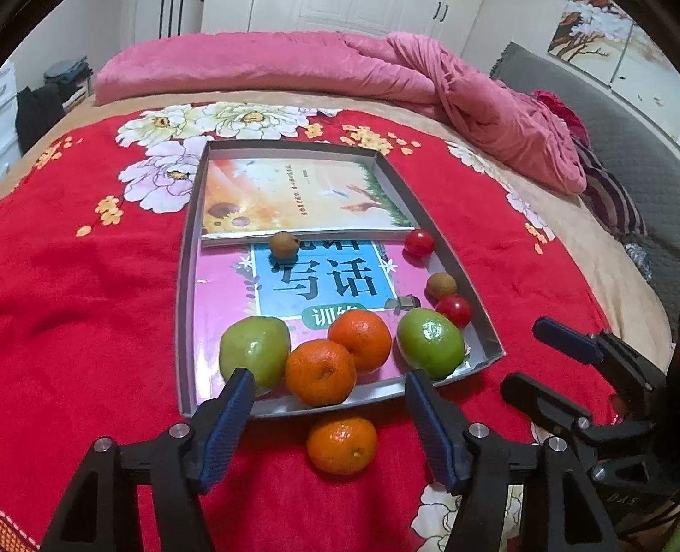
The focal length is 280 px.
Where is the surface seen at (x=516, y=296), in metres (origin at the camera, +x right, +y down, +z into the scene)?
(0.212, 0.020, 0.293)

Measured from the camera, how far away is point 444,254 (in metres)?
0.262

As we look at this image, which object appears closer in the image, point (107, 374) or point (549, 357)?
point (107, 374)

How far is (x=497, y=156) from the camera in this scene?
616 mm

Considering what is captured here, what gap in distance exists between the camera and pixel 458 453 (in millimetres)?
62

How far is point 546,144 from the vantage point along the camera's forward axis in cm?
55.6

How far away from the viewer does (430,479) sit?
15.2cm

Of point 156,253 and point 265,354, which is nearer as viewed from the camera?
point 265,354

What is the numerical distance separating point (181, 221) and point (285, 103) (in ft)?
1.358

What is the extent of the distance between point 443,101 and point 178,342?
0.841 meters

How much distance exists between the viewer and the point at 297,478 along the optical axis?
5.42 inches

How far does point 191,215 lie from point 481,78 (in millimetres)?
704

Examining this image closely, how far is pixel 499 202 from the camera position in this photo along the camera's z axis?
403 millimetres

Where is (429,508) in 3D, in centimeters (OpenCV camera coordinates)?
(6.3, 15.5, 13.8)

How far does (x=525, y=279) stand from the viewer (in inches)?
12.25

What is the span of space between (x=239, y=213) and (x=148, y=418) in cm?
18.5

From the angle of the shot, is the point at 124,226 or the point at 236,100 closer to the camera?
the point at 124,226

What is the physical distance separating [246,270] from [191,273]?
0.146 feet

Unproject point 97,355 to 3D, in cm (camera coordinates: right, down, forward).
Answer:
(-17.6, 5.3, 14.4)

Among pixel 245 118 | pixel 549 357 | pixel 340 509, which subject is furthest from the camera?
pixel 245 118

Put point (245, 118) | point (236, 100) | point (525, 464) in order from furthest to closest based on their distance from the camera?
point (236, 100)
point (245, 118)
point (525, 464)

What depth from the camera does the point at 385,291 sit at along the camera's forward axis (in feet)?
0.786

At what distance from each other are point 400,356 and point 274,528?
14.8 cm
